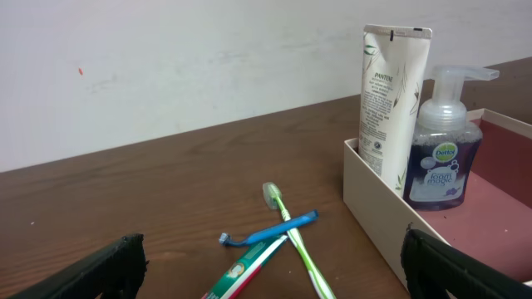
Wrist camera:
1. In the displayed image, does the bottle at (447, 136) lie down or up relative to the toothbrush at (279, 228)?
up
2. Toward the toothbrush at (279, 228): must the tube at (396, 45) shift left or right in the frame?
left
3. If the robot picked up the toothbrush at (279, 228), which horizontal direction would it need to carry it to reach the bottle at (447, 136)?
right
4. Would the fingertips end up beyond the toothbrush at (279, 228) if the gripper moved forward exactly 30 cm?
yes
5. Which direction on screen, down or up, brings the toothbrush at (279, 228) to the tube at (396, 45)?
up
